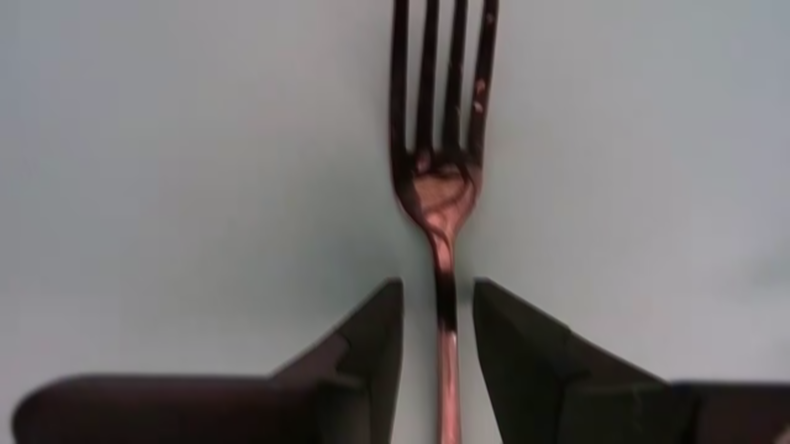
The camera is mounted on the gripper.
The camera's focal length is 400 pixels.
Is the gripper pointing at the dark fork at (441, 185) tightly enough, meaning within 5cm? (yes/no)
Yes.
